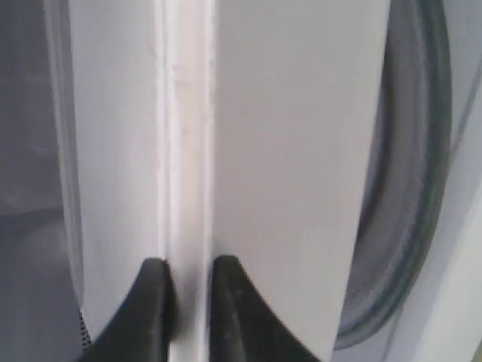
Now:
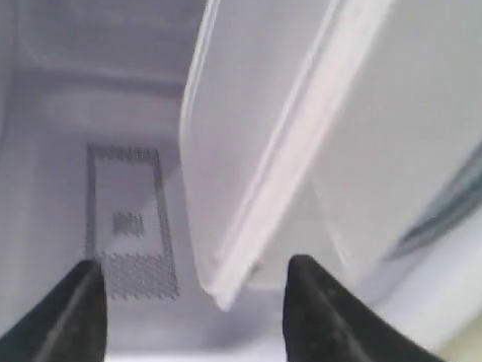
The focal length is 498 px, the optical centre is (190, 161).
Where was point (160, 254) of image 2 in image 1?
out of view
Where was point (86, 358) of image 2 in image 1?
on the gripper
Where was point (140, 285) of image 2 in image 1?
out of view
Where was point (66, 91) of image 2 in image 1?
[47, 224]
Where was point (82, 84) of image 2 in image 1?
[61, 214]
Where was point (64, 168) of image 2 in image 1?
[56, 300]
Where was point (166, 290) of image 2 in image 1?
out of view
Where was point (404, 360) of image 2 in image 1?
on the gripper
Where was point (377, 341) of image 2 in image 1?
on the gripper
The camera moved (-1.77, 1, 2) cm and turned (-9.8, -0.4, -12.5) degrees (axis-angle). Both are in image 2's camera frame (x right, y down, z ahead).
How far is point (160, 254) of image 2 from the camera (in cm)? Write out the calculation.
Same point in image 1: out of view, so can't triangulate
Depth by eye ≈ 31.7 cm
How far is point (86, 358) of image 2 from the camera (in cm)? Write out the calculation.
Same point in image 1: it moves with the camera, so can't triangulate
Depth by eye ≈ 10.6 cm
